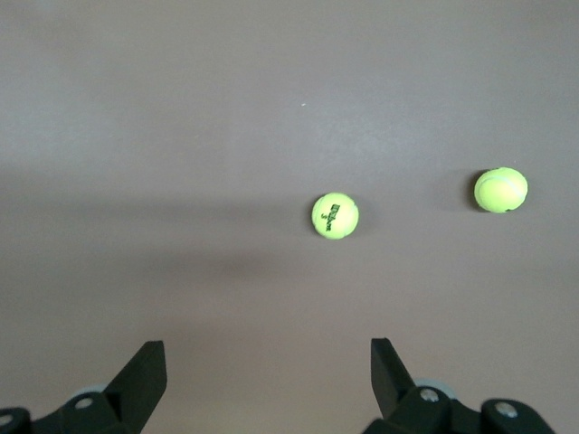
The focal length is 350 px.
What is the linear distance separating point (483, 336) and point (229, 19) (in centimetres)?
64.2

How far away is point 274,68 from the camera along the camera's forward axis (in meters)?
0.52

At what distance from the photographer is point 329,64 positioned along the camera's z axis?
518 mm

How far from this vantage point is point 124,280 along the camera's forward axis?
0.57 meters

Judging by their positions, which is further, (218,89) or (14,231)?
(14,231)

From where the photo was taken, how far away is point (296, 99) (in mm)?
526

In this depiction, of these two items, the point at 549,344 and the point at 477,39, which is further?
the point at 549,344

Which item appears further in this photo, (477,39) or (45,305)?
(45,305)

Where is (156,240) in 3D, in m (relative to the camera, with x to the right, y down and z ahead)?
(-0.218, 0.036, 0.562)

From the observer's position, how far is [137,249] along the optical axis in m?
0.56

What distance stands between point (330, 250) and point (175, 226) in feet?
0.82

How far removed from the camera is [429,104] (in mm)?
524

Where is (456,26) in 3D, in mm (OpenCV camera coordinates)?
(241, -281, 506)

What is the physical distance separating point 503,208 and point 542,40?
0.826 feet

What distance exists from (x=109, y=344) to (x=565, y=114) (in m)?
0.81

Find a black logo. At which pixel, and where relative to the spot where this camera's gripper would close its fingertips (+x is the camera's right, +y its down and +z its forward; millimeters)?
[333,214], offset (70, -65, 334)

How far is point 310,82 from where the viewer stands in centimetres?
52.2

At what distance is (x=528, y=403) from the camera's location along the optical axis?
592 mm
